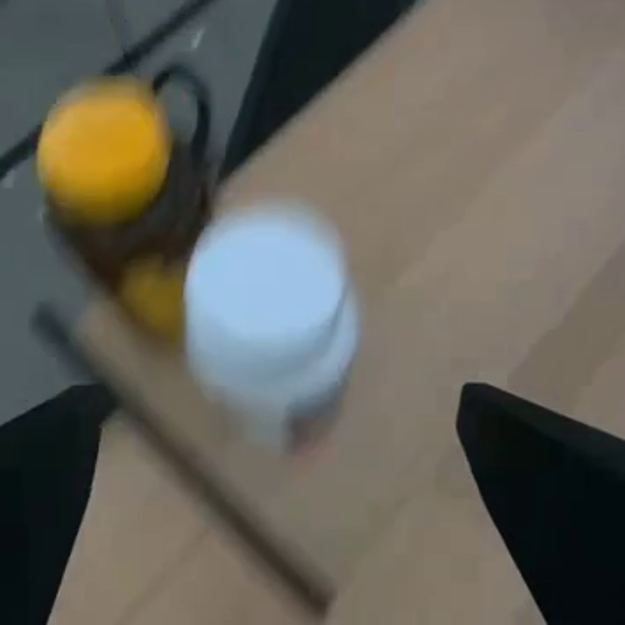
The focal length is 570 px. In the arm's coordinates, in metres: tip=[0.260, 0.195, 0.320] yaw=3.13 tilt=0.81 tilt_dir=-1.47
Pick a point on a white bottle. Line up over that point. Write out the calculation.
White bottle: at (270, 291)
Spot straight below the gripper: (299, 518)
Error right in the picture ≈ -0.005 m
Error up in the picture ≈ 0.055 m
Picture right, in the arm's axes = (cos(yaw), sin(yaw)) = (cos(3.13), sin(3.13)) = (-1.000, 0.012)
Picture up, in the arm's axes = (-sin(yaw), cos(yaw)) = (-0.012, -1.000)
Move = error right × picture right + error up × picture up = -0.005 × (-1.000, 0.012) + 0.055 × (-0.012, -1.000) = (0.004, -0.055) m
Goal = tip + move = (0.260, 0.195) + (0.004, -0.055) = (0.264, 0.140) m
Length of the move = √(0.004² + (-0.055)²) = 0.055 m
Lined up already (within 0.02 m)? 0.055 ≥ 0.02, so no
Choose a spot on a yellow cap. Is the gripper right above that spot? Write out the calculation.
Yellow cap: at (106, 131)
Spot straight below the gripper: (299, 518)
Error right in the picture ≈ -0.061 m
Error up in the picture ≈ 0.119 m
Picture right, in the arm's axes = (cos(yaw), sin(yaw)) = (cos(3.13), sin(3.13)) = (-1.000, 0.012)
Picture up, in the arm's axes = (-sin(yaw), cos(yaw)) = (-0.012, -1.000)
Move = error right × picture right + error up × picture up = -0.061 × (-1.000, 0.012) + 0.119 × (-0.012, -1.000) = (0.060, -0.120) m
Goal = tip + move = (0.260, 0.195) + (0.060, -0.120) = (0.320, 0.075) m
Length of the move = √(0.060² + (-0.120)²) = 0.134 m
Lined up (within 0.02 m)? 0.134 ≥ 0.02, so no
